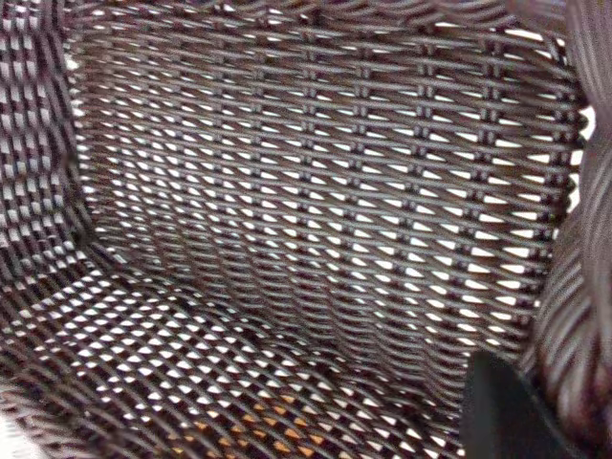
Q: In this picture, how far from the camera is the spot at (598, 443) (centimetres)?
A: 10.8 cm or so.
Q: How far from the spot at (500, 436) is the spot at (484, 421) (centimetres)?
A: About 0.8 cm.
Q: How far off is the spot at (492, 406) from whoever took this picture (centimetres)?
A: It's about 10.0 cm away.
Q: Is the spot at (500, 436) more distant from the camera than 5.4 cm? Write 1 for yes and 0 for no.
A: 1
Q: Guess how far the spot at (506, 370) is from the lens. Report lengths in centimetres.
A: It's 11.2 cm away.
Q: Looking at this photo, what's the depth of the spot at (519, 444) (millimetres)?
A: I'd estimate 89 mm.
